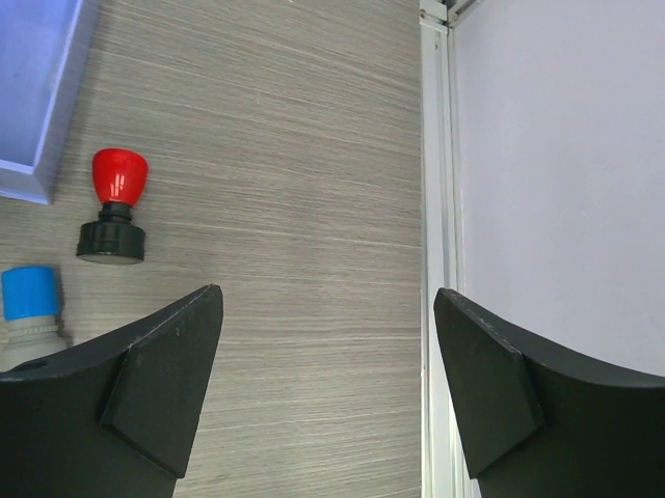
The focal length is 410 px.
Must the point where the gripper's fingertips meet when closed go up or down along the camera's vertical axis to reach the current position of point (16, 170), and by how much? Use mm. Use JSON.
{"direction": "up", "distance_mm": 59}

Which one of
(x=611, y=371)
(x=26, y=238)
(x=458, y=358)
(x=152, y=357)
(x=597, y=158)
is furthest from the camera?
(x=597, y=158)

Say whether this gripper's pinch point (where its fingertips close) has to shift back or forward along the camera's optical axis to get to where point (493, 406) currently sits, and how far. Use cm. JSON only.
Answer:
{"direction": "back", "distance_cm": 5.4}

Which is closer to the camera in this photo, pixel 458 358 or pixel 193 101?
pixel 458 358

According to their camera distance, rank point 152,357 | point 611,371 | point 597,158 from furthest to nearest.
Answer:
point 597,158, point 152,357, point 611,371

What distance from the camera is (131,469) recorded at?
0.08 metres

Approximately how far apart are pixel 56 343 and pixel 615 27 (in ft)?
1.63

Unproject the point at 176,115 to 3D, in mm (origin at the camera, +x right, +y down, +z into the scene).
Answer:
(-126, -107, 324)

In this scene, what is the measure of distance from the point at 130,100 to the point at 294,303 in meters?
0.21

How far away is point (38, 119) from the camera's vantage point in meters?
0.28

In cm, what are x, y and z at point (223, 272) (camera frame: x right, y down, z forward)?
(-8.8, 1.9, 32.4)

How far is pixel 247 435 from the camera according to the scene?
31.4cm

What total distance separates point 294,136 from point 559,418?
1.099 feet

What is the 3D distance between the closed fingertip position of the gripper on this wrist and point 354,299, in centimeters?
22.5

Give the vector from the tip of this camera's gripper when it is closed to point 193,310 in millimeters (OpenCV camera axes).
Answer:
(-39, 0, -30)

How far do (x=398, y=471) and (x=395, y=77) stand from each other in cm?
39.0

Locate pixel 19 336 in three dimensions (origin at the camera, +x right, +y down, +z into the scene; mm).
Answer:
(-187, 52, 239)

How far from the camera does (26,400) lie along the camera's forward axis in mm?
55

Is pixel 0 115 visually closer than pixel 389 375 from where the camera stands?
Yes

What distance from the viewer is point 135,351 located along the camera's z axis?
8.6 centimetres

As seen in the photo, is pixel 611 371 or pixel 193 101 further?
pixel 193 101

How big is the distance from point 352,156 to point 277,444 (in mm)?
263

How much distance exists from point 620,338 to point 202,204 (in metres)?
0.36

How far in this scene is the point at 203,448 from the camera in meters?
0.30

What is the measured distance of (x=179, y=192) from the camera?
31.7 centimetres

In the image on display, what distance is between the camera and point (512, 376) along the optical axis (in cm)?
8.5

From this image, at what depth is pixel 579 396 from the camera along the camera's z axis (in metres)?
0.06
